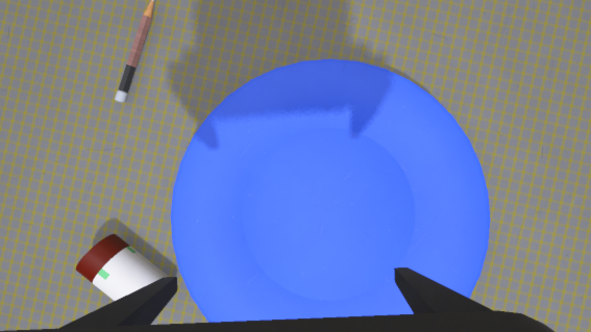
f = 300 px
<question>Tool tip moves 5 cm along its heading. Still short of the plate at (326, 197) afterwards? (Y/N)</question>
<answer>Y</answer>
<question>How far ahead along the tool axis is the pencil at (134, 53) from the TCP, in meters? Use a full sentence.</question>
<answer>The fingertips would draw even with the pencil at (134, 53) after a forward move of 0.115 m.</answer>
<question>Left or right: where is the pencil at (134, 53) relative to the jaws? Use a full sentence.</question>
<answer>The side of the gripper that the pencil at (134, 53) is on is the left.</answer>
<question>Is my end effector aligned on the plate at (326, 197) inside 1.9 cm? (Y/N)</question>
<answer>N</answer>
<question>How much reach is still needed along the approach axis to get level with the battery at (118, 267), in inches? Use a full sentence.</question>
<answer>The approach-axis offset between the TCP and the battery at (118, 267) is 3.7 in.</answer>
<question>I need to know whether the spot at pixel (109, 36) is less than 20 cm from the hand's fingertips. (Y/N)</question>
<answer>N</answer>
